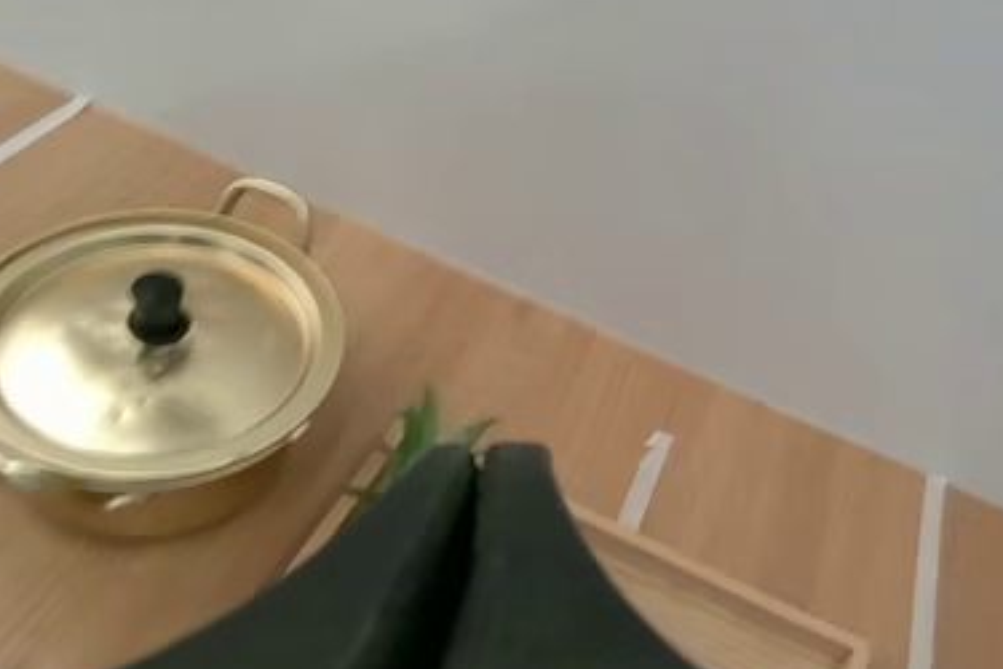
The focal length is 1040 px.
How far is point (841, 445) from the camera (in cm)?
63.2
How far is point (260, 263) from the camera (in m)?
0.531
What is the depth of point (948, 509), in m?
0.612
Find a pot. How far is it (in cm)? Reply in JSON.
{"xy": [143, 359], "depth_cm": 46.3}
